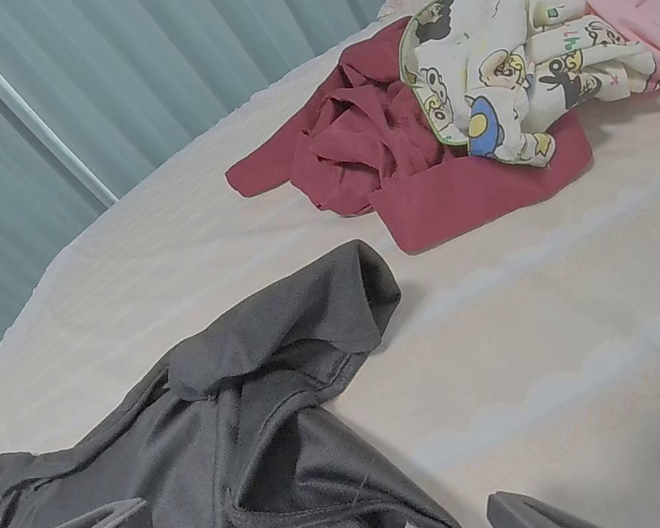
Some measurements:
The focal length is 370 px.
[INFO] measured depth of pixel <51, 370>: 47.1 centimeters.
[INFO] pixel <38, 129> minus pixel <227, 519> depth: 111.1 centimeters.
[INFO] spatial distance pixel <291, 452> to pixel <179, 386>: 9.4 centimeters.
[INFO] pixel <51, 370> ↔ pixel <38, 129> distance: 135.4 centimeters.
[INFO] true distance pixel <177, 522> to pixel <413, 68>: 36.9 centimeters.
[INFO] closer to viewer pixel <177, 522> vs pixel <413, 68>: Pixel <177, 522>.
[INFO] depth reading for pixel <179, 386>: 21.8 centimeters.
